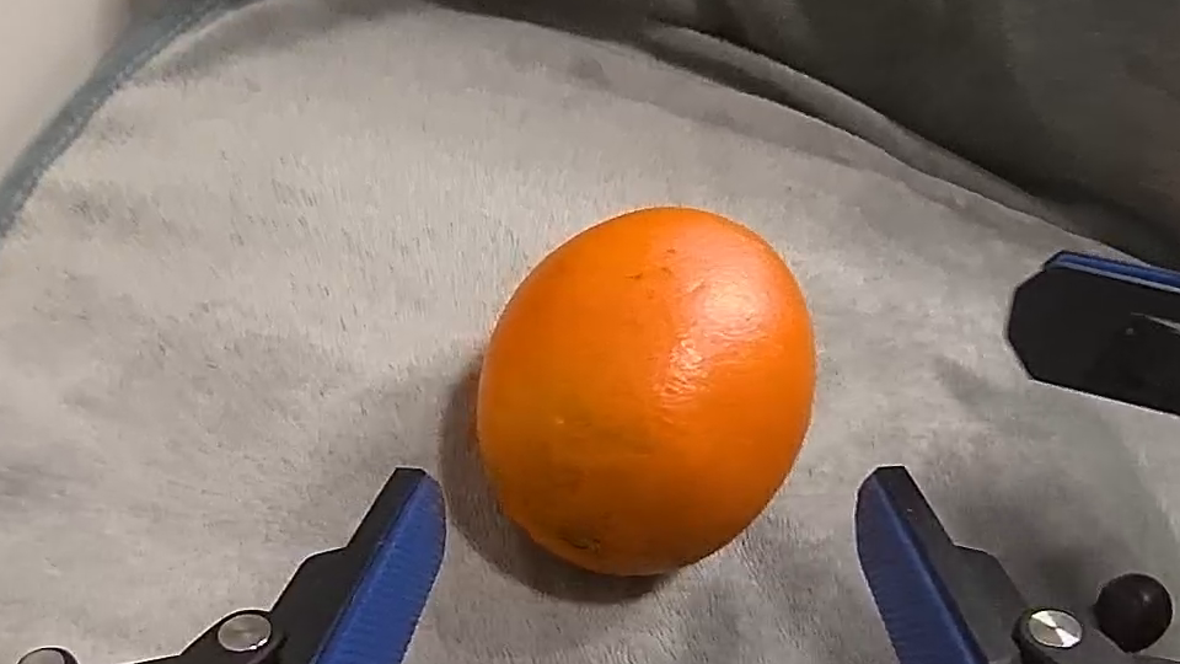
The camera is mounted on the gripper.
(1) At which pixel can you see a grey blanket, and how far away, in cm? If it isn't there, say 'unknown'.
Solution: (x=176, y=352), 13.8 centimeters
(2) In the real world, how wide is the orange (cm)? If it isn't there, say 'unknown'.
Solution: 6.0 centimeters
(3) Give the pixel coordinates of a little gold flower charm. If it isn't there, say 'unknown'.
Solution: unknown
